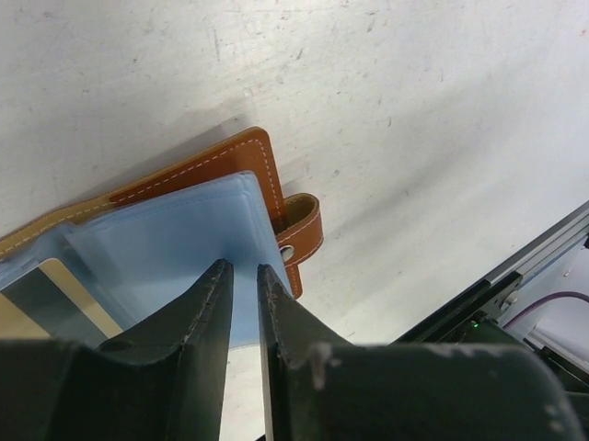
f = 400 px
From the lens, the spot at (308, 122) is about 17.3 cm away.
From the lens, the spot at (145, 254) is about 13.2 cm away.
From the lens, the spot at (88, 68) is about 11.0 cm away.
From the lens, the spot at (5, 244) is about 11.7 cm away.
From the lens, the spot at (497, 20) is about 22.0 cm away.
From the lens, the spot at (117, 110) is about 12.0 cm away.
